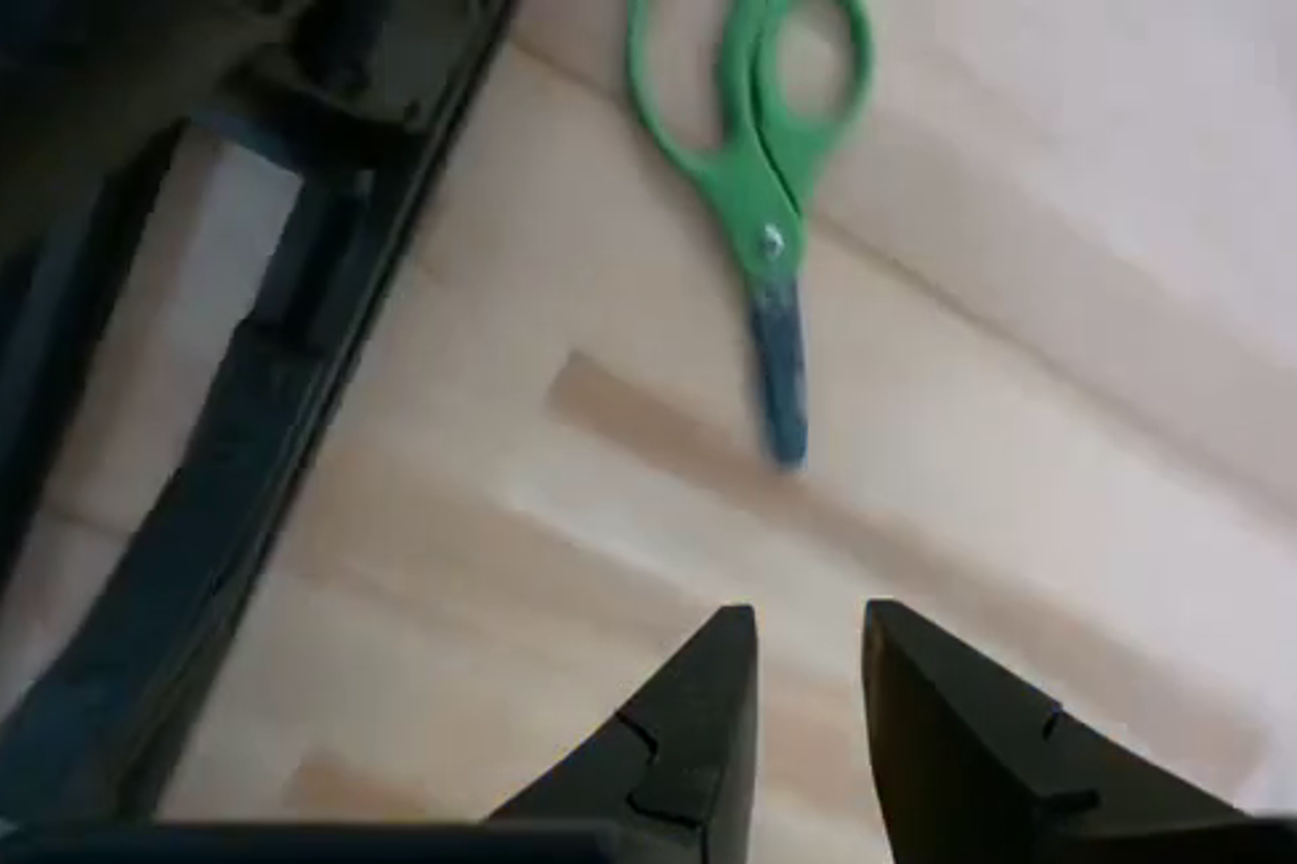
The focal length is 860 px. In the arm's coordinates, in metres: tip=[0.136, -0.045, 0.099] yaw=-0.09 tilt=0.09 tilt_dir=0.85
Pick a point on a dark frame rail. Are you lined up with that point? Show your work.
Dark frame rail: pixel (221, 455)
Where the gripper would land: (749, 440)
Offset right in the image ≈ -0.117 m
Offset up in the image ≈ 0.004 m
Image right, in the arm's axes = (cos(yaw), sin(yaw)) = (cos(-0.09), sin(-0.09)) = (0.996, -0.090)
Image up, in the arm's axes = (-sin(yaw), cos(yaw)) = (0.090, 0.996)
Move = offset right × image right + offset up × image up = -0.117 × (0.996, -0.090) + 0.004 × (0.090, 0.996) = (-0.116, 0.015) m
Goal = tip + move = (0.136, -0.045) + (-0.116, 0.015) = (0.020, -0.030) m
Distance to move = √((-0.116)² + 0.015²) = 0.117 m
Lined up (within 0.02 m)? 0.117 ≥ 0.02, so no
